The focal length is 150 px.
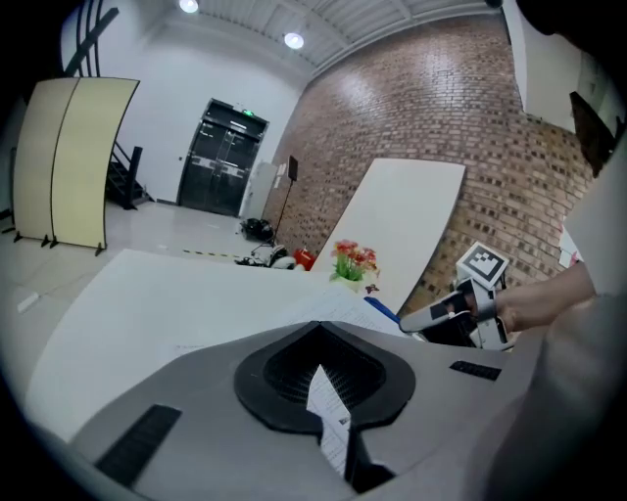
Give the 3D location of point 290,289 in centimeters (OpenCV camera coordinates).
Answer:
(-7.5, 11.7, 42.2)

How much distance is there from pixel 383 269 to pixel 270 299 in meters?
0.863

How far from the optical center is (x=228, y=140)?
3421 millimetres

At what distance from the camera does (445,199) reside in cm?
80.1

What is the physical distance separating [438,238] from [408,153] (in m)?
0.932

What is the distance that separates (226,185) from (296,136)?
252.7 cm

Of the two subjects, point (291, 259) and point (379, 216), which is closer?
point (379, 216)

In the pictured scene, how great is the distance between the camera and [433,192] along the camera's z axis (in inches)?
34.32

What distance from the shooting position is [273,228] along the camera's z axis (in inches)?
128.15

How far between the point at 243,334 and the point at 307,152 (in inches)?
124.41

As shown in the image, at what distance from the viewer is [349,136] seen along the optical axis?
177.3 centimetres

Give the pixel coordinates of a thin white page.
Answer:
(331, 416)

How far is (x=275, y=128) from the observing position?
391.1cm

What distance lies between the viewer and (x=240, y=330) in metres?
0.229

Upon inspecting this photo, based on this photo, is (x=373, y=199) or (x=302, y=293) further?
(x=373, y=199)

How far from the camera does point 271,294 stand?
37.0 centimetres

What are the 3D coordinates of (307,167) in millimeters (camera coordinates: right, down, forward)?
(-166, -1495, 2505)
